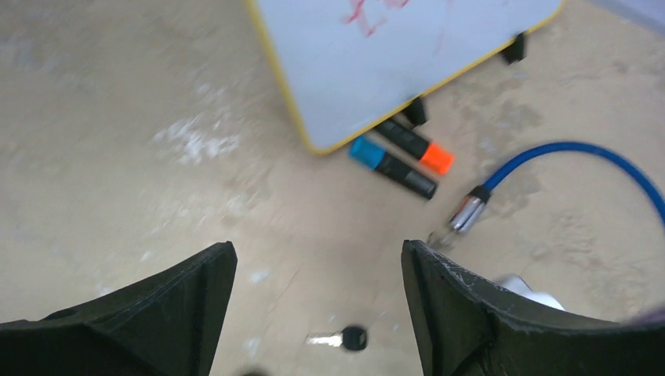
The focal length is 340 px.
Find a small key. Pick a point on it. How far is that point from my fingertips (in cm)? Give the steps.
Where the fingertips would meet: pixel (319, 248), depth ≈ 14.8 cm
Small key: pixel (350, 338), depth ≈ 34.8 cm
Forward = object depth - fingertip depth = 34.8 - 14.8 = 20.0 cm
Right of the fingertips ≈ 2.1 cm
Down from the fingertips ≈ 12.8 cm
Total distance = sqrt(forward^2 + right^2 + down^2) = sqrt(20.0^2 + 2.1^2 + 12.8^2) = 23.8 cm
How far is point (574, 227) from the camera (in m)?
0.416
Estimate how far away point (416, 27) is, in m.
0.296
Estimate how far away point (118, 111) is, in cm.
32.3
